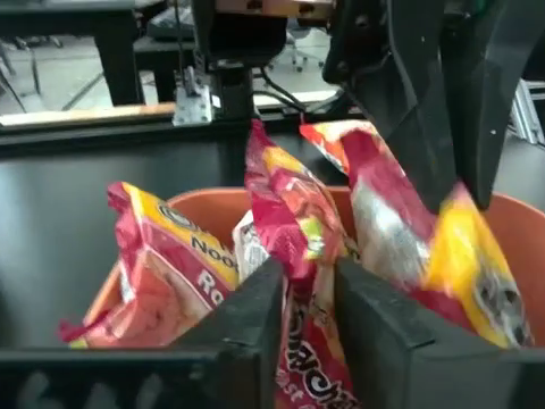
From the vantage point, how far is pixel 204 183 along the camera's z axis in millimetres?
382

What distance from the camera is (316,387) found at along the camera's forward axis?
99mm

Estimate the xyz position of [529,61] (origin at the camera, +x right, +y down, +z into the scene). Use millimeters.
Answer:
(122, -68, 173)

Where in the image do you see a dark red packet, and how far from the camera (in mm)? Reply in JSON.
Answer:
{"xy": [300, 228], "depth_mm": 109}

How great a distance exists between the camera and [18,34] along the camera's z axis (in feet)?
2.516

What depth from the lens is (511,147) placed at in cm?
44.6

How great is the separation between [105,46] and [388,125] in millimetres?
840

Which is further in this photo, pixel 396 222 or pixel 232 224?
pixel 232 224

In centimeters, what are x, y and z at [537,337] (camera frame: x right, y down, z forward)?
(12.5, 6.3, 17.0)

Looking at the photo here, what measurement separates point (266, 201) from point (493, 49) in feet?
0.309

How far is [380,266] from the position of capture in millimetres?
126

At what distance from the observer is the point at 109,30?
0.785 m

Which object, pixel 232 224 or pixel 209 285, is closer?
pixel 209 285

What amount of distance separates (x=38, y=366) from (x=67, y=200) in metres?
0.371

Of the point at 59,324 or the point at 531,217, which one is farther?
the point at 59,324

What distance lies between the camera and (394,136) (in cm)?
13.5

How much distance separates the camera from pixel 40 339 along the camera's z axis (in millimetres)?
222

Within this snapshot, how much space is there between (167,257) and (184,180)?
0.882 ft
